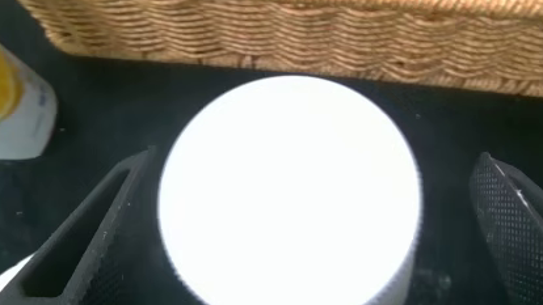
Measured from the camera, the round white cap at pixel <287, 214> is 67 mm away.
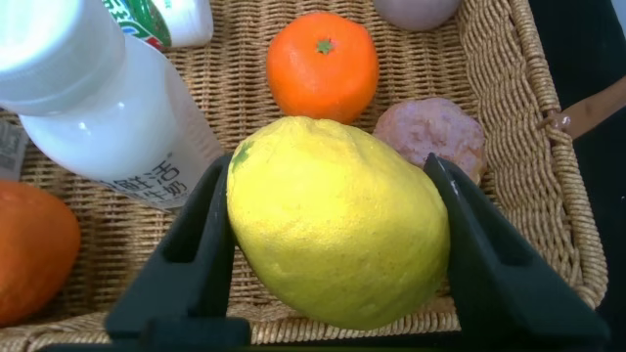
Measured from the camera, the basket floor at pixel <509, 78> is 210 mm away.
